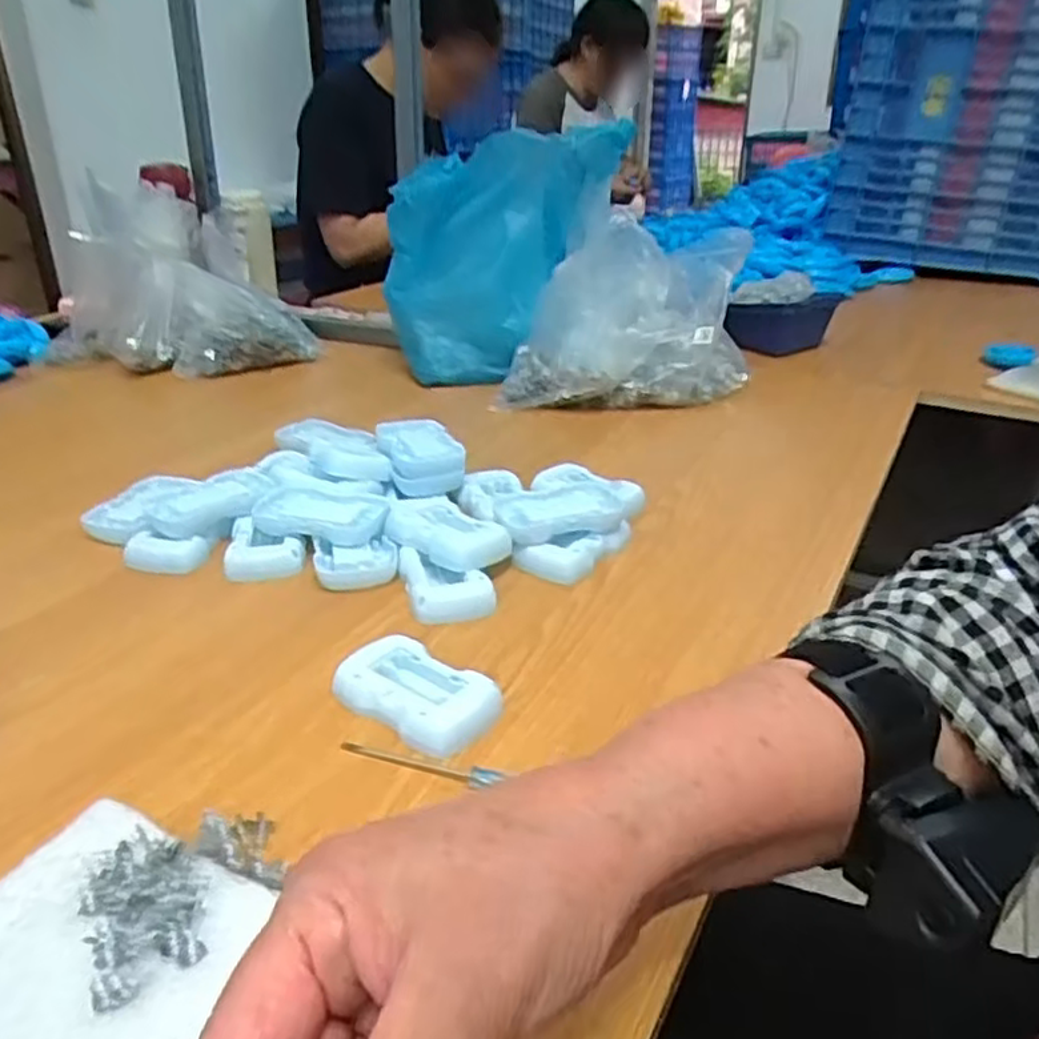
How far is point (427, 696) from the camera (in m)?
0.43
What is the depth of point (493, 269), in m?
0.88
